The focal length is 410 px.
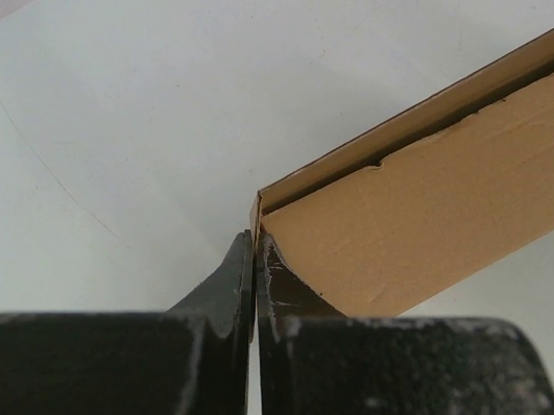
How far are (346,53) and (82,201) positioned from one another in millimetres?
312

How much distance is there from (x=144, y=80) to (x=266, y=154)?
0.536 ft

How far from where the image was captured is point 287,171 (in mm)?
388

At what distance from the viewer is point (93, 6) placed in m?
0.474

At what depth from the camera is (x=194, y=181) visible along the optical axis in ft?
1.266

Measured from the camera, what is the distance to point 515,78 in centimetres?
19.6

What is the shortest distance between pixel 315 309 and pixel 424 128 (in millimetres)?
135

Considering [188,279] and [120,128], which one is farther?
[120,128]

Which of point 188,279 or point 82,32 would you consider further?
point 82,32

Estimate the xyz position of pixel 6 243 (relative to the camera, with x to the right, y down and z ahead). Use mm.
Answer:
(-251, 34, 366)

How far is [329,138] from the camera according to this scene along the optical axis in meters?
0.400

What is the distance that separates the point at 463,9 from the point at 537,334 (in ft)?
1.140

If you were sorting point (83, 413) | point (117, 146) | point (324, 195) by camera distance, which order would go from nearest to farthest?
point (83, 413) < point (324, 195) < point (117, 146)

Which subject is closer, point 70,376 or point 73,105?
point 70,376

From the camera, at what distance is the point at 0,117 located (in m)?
0.418

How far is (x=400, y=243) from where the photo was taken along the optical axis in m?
0.184

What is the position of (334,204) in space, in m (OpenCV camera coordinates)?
(0.025, -0.001, 0.183)

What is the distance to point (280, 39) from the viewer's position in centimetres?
44.9

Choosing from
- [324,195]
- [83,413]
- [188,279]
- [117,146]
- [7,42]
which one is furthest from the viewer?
[7,42]

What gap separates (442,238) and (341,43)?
1.064 ft

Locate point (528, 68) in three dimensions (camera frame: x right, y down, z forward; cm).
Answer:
(11.9, -6.6, 19.5)

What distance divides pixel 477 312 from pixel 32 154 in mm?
438

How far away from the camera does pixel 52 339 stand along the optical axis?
0.107 ft
